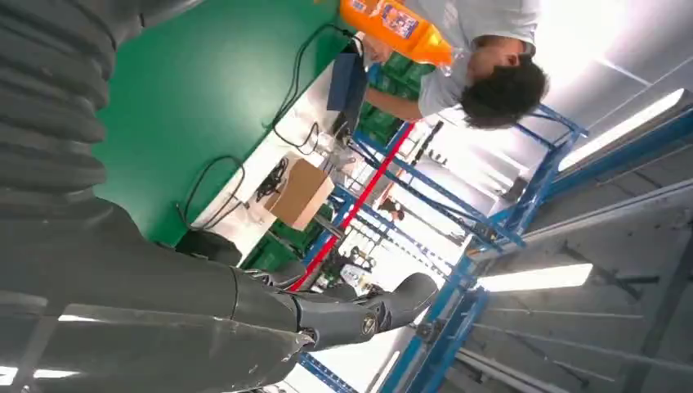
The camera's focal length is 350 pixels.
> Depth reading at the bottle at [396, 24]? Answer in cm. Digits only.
73.9
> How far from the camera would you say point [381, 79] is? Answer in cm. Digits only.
288.1
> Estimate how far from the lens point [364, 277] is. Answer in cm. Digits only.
383.0
